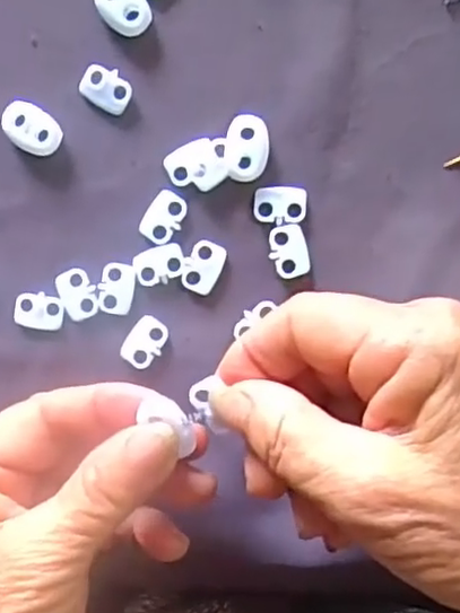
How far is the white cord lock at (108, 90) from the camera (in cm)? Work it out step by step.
Opposite edges: (83, 75), (130, 101)
True span ≈ 1.9 cm
Apparent span = sqrt((130 - 83)^2 + (101 - 75)^2) = 54 px
Focal length ≈ 720 px
Distance = focal length * true span / apparent span = 720 * 1.9 / 54 = 25.3 cm
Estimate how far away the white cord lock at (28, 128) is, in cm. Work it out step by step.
Opposite edges: (4, 110), (58, 148)
True span ≈ 2.4 cm
Apparent span = sqrt((58 - 4)^2 + (148 - 110)^2) = 66 px
Distance = focal length * true span / apparent span = 720 * 2.4 / 66 = 26.2 cm
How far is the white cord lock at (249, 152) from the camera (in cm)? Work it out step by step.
Opposite edges: (246, 113), (246, 182)
True span ≈ 2.4 cm
Apparent span = 182 - 113 = 69 px
Distance = focal length * true span / apparent span = 720 * 2.4 / 69 = 25.0 cm
